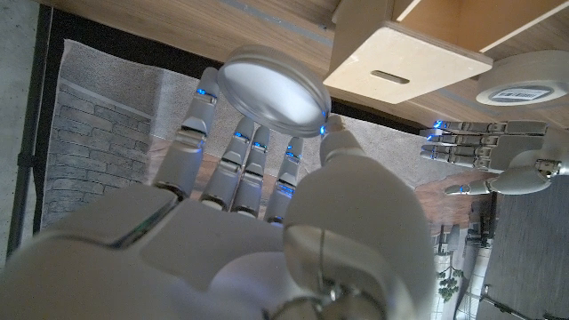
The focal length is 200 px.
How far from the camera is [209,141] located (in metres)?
0.527

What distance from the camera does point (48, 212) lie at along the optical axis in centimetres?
43.6

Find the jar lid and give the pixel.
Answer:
[272, 91]

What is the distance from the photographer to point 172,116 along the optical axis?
49.8 cm

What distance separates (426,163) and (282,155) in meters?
0.582

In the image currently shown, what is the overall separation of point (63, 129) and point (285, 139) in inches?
19.90

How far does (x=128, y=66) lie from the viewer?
0.470 meters

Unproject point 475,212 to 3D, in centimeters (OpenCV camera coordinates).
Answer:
(85.8, 19.4, 87.0)

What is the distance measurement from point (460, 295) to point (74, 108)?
4.884ft

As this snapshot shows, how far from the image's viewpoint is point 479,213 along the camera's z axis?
2.877 ft

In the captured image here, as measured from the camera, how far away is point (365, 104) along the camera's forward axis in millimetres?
676

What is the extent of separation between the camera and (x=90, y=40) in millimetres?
468

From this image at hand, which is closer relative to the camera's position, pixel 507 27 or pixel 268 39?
pixel 507 27

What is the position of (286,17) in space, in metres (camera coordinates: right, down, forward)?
(0.011, -0.244, 0.354)

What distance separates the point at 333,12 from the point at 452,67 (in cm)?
19.2

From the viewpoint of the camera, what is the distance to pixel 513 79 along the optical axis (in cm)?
34.7

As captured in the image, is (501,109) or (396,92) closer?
(396,92)

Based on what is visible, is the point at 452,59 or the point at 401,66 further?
the point at 401,66
